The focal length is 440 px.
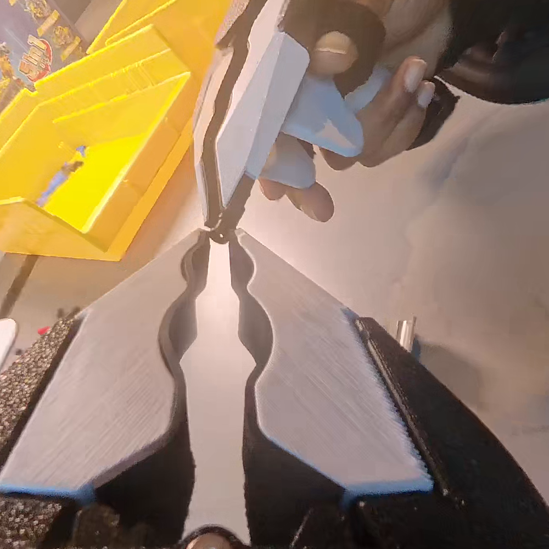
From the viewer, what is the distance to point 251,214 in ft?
1.112

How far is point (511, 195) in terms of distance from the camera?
24.5cm

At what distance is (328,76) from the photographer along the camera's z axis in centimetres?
18.5

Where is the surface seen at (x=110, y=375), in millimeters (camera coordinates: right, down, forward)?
(-31, 19, 79)

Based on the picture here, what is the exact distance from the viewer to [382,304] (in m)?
0.242

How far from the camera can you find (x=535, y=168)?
9.75 inches

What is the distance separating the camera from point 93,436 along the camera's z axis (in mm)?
67

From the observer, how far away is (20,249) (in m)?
0.485

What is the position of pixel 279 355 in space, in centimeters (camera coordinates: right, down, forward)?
(0.0, 1.6, 8.8)

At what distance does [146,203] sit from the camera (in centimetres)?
41.2

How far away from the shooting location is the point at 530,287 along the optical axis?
21.3 cm
